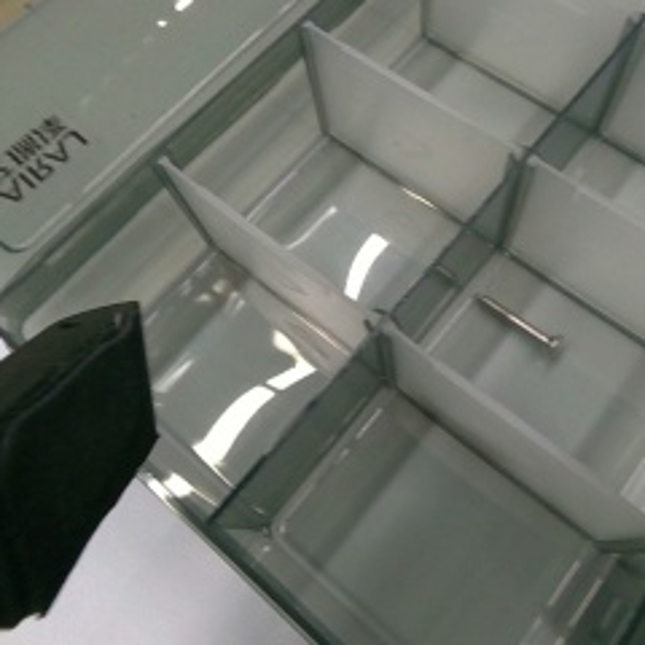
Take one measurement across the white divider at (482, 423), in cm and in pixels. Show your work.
Physical size ~ 5.8 cm
Edge pixels: (393, 356), (636, 538)
Size in pixels = sqrt((636 - 393)**2 + (538 - 356)**2) = 304 px
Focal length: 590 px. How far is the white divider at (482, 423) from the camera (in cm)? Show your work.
Distance from the camera = focal length * physical size / size in pixels = 590 * 5.8 / 304 = 11.3 cm
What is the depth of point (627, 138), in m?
0.165
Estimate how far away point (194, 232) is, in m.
0.167
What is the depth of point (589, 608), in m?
0.128
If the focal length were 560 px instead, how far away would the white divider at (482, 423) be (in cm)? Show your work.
Distance from the camera = focal length * physical size / size in pixels = 560 * 5.8 / 304 = 10.7 cm
